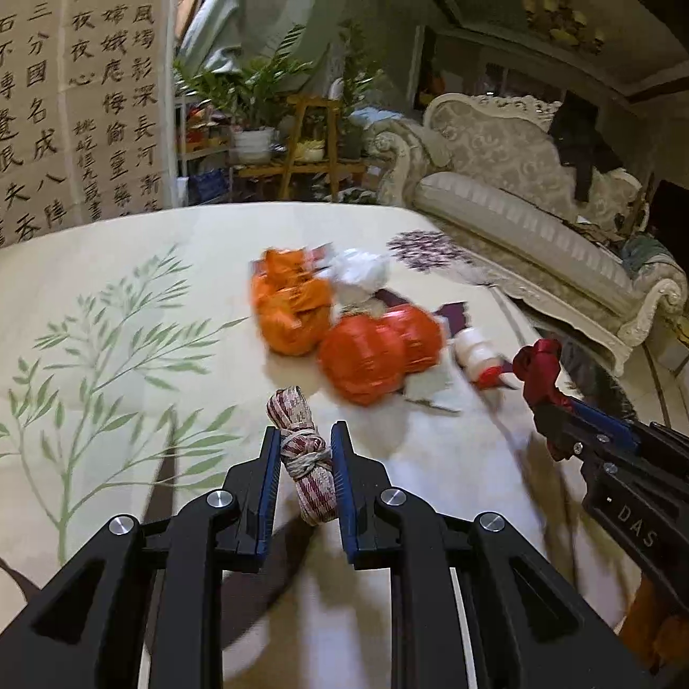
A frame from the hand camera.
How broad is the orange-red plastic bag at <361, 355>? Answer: 46 millimetres
